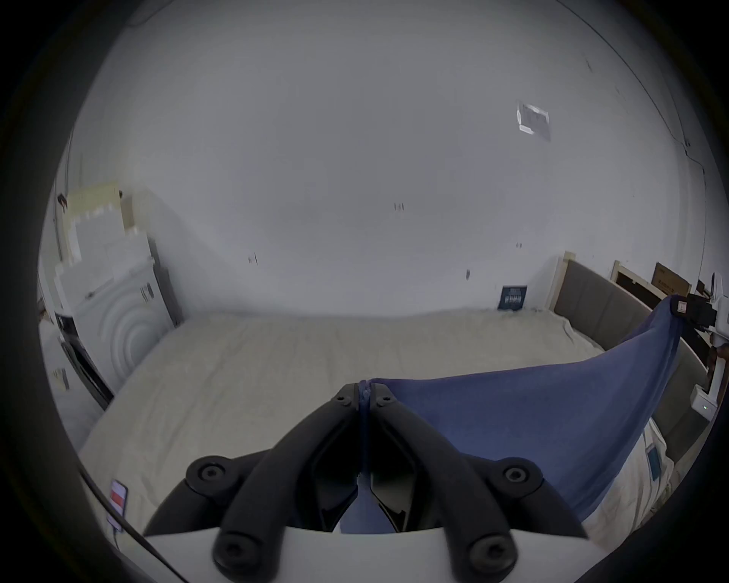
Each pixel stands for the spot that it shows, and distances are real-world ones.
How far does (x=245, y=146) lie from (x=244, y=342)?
2.628 feet

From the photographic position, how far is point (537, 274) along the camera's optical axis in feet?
3.00

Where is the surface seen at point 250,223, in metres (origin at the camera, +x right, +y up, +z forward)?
(-0.491, 0.294, 0.809)

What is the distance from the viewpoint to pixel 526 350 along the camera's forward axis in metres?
0.65

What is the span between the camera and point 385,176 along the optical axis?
2.427 ft

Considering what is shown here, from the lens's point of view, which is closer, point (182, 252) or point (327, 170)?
point (327, 170)

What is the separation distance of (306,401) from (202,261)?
34.48 inches

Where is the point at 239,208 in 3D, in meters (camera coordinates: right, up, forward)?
(-0.536, 0.358, 0.777)

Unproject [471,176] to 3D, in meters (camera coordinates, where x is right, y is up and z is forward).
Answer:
(0.436, 0.474, 0.729)

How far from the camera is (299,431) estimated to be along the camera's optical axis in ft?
0.21

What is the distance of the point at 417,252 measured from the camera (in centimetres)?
87.6

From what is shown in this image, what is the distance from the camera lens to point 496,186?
741 millimetres

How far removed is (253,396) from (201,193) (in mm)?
892

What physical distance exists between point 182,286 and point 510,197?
173.9 cm

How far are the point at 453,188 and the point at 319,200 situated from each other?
1.762 feet

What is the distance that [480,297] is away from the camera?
969 mm

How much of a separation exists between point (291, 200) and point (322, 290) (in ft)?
1.35

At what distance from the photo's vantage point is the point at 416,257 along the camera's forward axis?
0.88 meters

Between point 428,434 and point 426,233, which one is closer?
point 428,434

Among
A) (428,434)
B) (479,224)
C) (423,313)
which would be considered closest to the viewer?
(428,434)

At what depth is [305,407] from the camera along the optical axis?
51.5 centimetres

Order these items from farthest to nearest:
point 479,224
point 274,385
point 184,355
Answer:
point 479,224, point 184,355, point 274,385

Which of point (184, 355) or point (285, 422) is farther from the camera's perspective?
point (184, 355)
